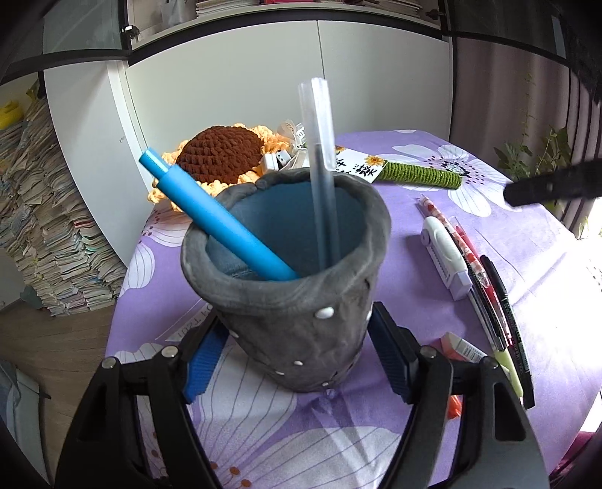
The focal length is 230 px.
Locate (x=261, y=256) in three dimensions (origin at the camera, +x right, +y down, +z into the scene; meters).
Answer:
(-0.015, 0.004, 0.085)

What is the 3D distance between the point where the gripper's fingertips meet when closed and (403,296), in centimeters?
7.9

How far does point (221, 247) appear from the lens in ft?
0.274

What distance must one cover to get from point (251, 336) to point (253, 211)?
0.056 m

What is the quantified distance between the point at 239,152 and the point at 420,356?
268 mm

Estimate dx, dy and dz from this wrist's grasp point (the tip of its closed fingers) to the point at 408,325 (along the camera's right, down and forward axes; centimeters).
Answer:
(7.1, 1.9, 0.7)

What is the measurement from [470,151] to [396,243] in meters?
0.871

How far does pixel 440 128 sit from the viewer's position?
2.303 feet

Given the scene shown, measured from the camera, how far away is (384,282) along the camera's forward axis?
16.7 cm

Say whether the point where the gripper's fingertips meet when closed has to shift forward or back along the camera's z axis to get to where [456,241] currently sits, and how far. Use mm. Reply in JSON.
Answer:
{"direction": "forward", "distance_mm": 40}

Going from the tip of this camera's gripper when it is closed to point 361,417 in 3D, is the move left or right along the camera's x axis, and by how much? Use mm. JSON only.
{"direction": "right", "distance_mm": 33}

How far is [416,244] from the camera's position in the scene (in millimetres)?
193

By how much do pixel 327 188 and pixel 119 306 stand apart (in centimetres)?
22.6

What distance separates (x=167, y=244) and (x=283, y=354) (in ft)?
0.737

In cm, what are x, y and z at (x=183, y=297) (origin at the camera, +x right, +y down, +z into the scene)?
(-10.3, 4.5, 17.7)

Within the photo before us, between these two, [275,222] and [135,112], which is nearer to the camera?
[275,222]

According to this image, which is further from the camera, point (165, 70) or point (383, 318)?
point (165, 70)

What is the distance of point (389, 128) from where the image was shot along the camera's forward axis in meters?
0.663

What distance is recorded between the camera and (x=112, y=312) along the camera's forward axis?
0.774 m

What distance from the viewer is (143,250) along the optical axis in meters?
0.231

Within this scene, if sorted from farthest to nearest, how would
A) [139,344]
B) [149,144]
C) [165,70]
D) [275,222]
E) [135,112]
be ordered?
[149,144]
[135,112]
[165,70]
[139,344]
[275,222]

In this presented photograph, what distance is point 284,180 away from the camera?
9.8 centimetres

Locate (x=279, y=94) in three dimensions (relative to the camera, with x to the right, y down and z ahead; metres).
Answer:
(-0.061, -0.402, 0.518)

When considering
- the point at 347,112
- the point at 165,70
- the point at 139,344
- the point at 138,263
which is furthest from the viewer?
the point at 347,112

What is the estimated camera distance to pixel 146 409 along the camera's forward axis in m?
0.100

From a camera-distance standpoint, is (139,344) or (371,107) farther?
(371,107)

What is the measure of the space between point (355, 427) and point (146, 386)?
105 millimetres
